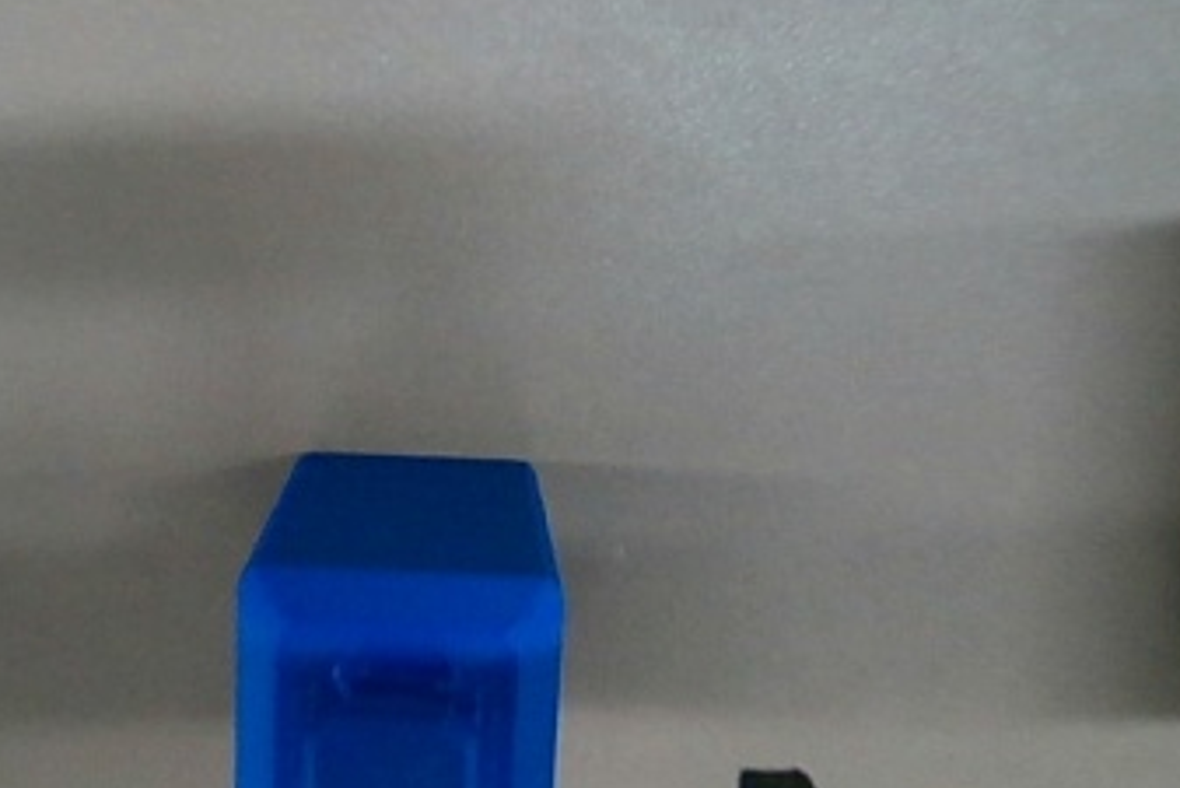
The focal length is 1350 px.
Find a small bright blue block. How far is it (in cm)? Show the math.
Location: (393, 670)
Edge pixels: (237, 660), (562, 674)
Apparent size = sqrt((562 - 237)**2 + (674 - 660)**2) = 325 px
True size ~ 4.3 cm
Depth = focal length * true size / apparent size = 1350 * 4.3 / 325 = 17.9 cm
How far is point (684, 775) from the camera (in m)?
0.26
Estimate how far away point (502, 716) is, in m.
0.18
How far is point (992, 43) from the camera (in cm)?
24.2
